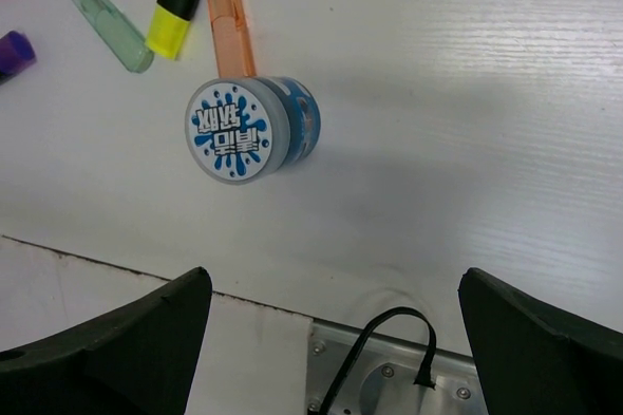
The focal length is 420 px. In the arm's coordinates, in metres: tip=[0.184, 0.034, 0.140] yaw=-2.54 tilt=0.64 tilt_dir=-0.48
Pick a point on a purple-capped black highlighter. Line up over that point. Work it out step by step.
Purple-capped black highlighter: at (16, 57)
Where the gripper would land: (412, 184)
Offset right in the picture ≈ -0.342 m
Offset up in the picture ≈ 0.093 m
Picture right, in the arm's axes = (cos(yaw), sin(yaw)) = (cos(-2.54), sin(-2.54)) = (-0.824, -0.566)
Picture up, in the arm's axes = (-sin(yaw), cos(yaw)) = (0.566, -0.824)
Move = offset right × picture right + offset up × picture up = -0.342 × (-0.824, -0.566) + 0.093 × (0.566, -0.824) = (0.334, 0.117) m
Target = tip + move = (0.184, 0.034) + (0.334, 0.117) = (0.518, 0.151) m
Length of the move = √(0.334² + 0.117²) = 0.354 m
Lined up before the move (within 0.02 m)? 0.354 ≥ 0.02, so no
